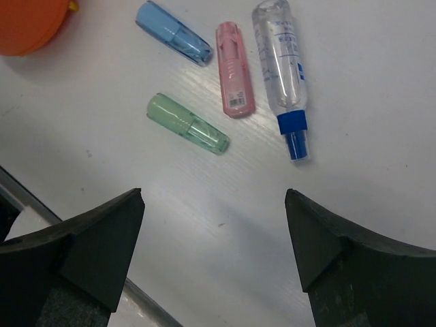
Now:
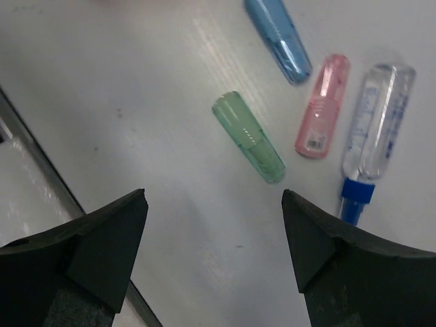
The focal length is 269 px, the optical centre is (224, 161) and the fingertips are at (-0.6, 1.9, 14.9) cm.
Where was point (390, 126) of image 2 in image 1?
[283, 52]
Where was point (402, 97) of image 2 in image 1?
[281, 24]
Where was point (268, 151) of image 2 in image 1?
[204, 127]
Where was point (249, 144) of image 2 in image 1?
[185, 128]
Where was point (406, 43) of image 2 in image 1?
out of view
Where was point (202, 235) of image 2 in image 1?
[185, 227]
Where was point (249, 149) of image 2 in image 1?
[188, 133]
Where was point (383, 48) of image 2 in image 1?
out of view
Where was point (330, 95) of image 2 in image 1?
[231, 56]
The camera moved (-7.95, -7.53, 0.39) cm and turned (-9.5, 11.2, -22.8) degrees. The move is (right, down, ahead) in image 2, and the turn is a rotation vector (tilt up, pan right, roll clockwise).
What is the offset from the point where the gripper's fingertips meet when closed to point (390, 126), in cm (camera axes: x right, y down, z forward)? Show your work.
Same point in image 1: (283, 52)
Lens distortion: small
Without the rotation = (283, 52) rotated by (9.5, -11.2, 22.8) degrees = (281, 26)
Disparity in x = 281 − 390 = -109 px
Pixels from centre = 281 − 224 = 57 px
Depth = (focal length × move right − pixels from centre × move ahead) / disparity = (269 × (-7.95) − 57 × 0.39) / (-109) = (-2138.55 − 22.23) / (-109) = -2160.78 / (-109) = 19.8 cm
Right of the camera ≈ 12.4 cm
Down from the camera ≈ -2.6 cm
Offset = (right, down, depth) − fingertips = (12.4, -2.6, 19.8) − (-0.6, 1.9, 14.9) = (13.0, -4.5, 4.9) cm
Would closing now pinch that exact spot? no
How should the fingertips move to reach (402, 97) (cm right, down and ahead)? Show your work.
Same point in image 1: (281, 24)
Lens distortion: small
Without the rotation = (281, 24) rotated by (9.5, -11.2, 22.8) degrees = (291, -4)
Disparity in x = 291 − 402 = -111 px
Pixels from centre = 291 − 224 = 67 px
Depth = (focal length × move right − pixels from centre × move ahead) / disparity = (269 × (-7.95) − 67 × 0.39) / (-111) = (-2138.55 − 26.13) / (-111) = -2164.68 / (-111) = 19.5 cm
Right of the camera ≈ 13.1 cm
Down from the camera ≈ -4.7 cm
Offset = (right, down, depth) − fingertips = (13.1, -4.7, 19.5) − (-0.6, 1.9, 14.9) = (13.7, -6.6, 4.6) cm
Would closing now pinch that exact spot? no
